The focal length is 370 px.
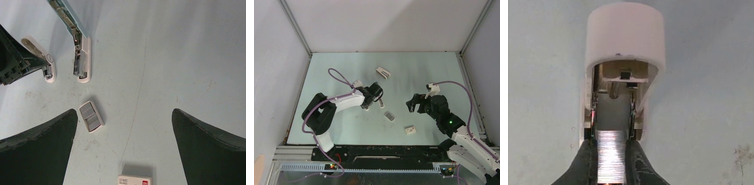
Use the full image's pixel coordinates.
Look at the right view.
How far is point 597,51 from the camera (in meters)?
0.10

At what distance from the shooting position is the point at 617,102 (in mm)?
143

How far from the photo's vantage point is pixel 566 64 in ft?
0.53

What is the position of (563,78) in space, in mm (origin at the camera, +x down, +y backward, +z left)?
(-6, -164, 30)

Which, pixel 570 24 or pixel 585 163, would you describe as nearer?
pixel 585 163

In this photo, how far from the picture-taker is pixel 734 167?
0.18 metres

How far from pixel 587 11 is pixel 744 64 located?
75mm

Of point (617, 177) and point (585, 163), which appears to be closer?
point (585, 163)

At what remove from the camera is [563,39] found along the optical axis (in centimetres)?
16.0

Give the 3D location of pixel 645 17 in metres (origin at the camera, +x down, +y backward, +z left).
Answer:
(-0.020, -0.103, -0.004)

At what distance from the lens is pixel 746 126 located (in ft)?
0.58

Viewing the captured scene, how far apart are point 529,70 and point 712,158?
0.10 meters

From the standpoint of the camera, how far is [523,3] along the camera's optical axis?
156 millimetres

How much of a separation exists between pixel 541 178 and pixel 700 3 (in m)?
0.11

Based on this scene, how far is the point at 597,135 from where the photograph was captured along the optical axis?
0.15 meters

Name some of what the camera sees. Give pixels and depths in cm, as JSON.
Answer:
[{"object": "stapler", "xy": [624, 36], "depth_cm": 9.9}, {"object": "staples", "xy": [612, 167], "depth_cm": 14.0}]
